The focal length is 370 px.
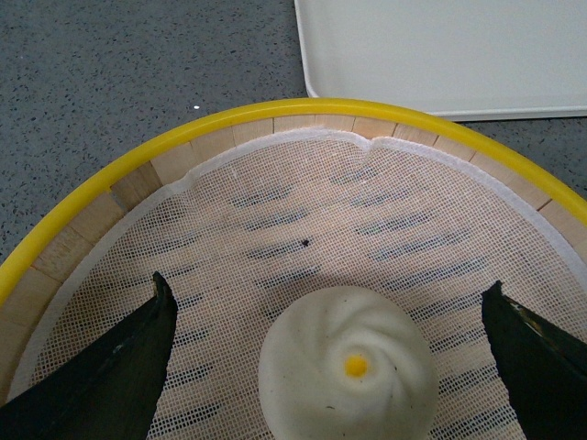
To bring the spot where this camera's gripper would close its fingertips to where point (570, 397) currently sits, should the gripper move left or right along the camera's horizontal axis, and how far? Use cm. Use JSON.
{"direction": "right", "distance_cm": 4.4}

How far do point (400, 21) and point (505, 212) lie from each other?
0.678ft

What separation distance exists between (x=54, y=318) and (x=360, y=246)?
117 mm

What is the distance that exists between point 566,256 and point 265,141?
126 millimetres

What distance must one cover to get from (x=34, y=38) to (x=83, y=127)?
0.353ft

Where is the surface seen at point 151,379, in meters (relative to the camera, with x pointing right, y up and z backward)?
(-0.032, -0.035, -0.084)

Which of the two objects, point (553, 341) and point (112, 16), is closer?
point (553, 341)

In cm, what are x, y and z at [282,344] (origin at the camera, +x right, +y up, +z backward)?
(-0.3, -3.6, -11.0)

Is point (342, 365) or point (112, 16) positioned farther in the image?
point (112, 16)

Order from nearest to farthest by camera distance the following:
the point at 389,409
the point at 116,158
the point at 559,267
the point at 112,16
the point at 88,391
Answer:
the point at 88,391 → the point at 389,409 → the point at 559,267 → the point at 116,158 → the point at 112,16

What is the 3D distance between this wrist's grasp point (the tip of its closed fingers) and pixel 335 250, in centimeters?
5.3

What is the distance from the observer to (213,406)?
12.4 cm

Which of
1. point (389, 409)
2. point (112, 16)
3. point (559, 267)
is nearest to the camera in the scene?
point (389, 409)

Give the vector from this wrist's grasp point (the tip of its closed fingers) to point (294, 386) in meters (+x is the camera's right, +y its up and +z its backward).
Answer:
(-0.010, -0.027, -0.001)

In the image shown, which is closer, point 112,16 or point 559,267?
point 559,267

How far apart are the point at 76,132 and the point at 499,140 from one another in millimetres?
259

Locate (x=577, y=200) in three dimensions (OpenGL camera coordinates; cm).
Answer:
(10.1, 0.9, -12.9)

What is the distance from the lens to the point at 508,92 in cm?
24.8

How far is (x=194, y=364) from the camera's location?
13.0cm

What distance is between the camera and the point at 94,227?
0.132 m

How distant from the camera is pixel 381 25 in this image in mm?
282

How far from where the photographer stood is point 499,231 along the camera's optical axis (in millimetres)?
151

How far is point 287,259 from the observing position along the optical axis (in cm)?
15.2

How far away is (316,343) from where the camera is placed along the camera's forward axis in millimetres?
106

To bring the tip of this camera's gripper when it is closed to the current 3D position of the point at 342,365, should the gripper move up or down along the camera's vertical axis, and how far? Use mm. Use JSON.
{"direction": "down", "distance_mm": 20}

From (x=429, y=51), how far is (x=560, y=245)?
0.618 feet

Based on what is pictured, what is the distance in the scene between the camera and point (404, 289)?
14.7 cm
